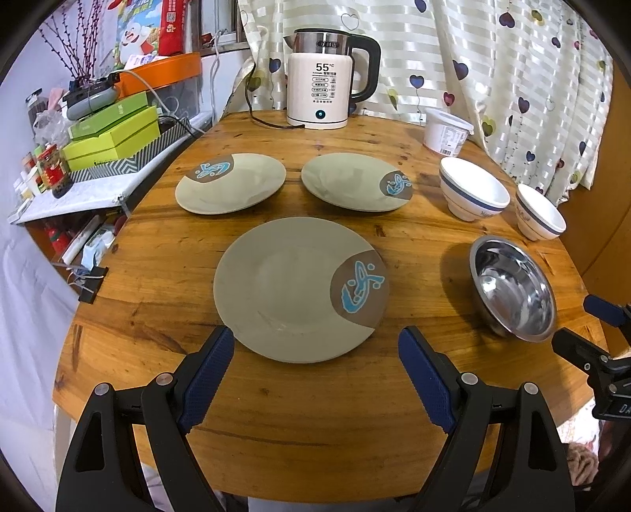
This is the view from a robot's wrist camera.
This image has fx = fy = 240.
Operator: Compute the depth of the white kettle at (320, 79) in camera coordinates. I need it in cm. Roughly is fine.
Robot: Roughly 38 cm.
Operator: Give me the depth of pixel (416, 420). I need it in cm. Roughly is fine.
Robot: Roughly 14 cm.
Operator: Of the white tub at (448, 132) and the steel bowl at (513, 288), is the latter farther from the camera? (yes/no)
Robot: No.
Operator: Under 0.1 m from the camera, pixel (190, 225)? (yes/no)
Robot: No.
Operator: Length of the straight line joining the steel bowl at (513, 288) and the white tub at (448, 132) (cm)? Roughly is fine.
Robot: Roughly 35 cm.
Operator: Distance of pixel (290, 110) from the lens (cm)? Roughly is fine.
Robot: Roughly 47 cm.
